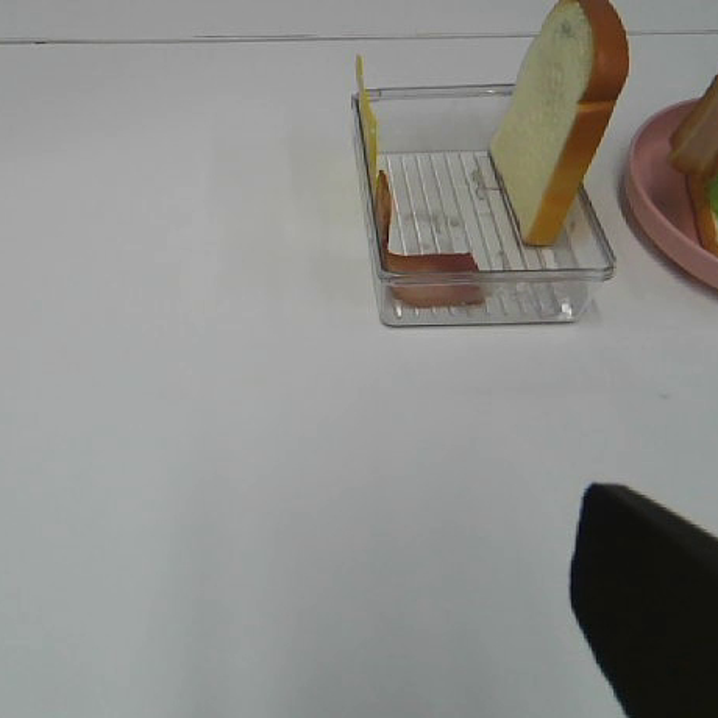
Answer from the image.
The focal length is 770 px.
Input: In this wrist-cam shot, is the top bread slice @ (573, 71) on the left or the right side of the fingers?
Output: right
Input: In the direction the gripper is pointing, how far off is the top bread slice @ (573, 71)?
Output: 0.368 metres
